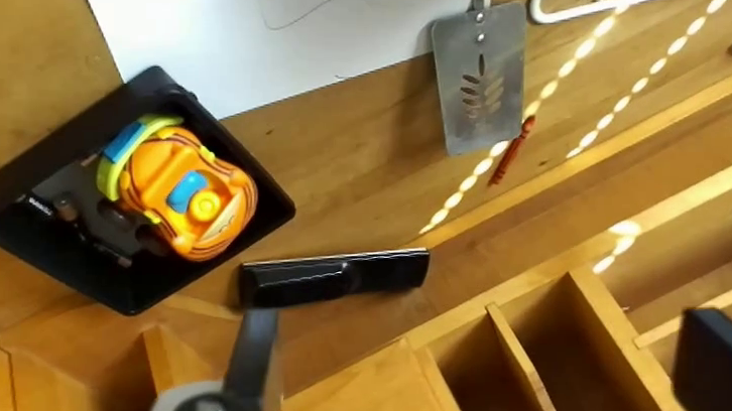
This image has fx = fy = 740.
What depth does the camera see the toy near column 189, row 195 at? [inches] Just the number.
19.9
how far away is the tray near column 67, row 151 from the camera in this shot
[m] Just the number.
0.470
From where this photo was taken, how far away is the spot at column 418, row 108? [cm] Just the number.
63.5
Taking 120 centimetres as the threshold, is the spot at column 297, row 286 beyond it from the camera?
No
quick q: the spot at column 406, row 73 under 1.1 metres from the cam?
Yes
